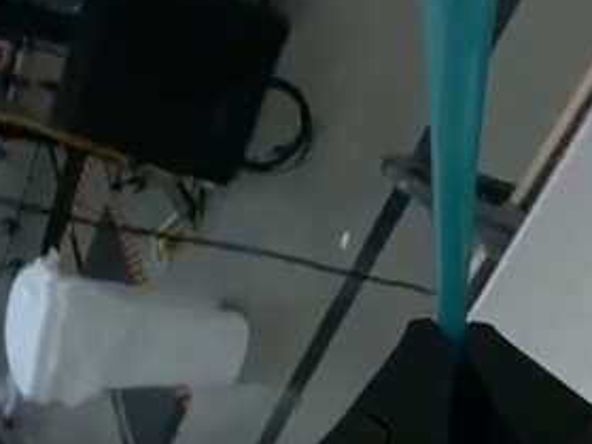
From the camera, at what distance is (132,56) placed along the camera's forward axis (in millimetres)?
2043

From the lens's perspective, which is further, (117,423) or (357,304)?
(117,423)

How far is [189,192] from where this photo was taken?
2713 millimetres

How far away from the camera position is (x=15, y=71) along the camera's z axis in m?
3.349

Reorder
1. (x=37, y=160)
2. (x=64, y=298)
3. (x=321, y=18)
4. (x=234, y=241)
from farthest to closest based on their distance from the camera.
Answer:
(x=37, y=160) → (x=234, y=241) → (x=321, y=18) → (x=64, y=298)

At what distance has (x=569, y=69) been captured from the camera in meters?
1.279

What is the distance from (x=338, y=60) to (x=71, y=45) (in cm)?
77.4

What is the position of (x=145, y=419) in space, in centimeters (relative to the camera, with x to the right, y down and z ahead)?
(-57.3, 76.8, 275.9)

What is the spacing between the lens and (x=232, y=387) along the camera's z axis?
2.235 meters

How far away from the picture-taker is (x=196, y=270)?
2592 mm

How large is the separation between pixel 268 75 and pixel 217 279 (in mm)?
718

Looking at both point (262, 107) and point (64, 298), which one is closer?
point (64, 298)

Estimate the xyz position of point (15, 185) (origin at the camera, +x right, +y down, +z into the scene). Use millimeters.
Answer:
(-1538, -197, 4109)

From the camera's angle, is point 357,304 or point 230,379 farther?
point 230,379

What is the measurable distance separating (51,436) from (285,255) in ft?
7.020

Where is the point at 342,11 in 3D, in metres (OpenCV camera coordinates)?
(0.141, -0.608, 2.011)

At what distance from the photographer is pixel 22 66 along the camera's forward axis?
3350mm

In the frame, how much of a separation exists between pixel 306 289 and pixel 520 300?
1.774 meters

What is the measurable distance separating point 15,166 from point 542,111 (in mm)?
3432

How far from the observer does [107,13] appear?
1.997 meters

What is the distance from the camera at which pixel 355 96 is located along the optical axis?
74.60 inches

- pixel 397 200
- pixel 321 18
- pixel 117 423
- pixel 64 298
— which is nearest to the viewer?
pixel 397 200

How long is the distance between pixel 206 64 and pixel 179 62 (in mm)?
82
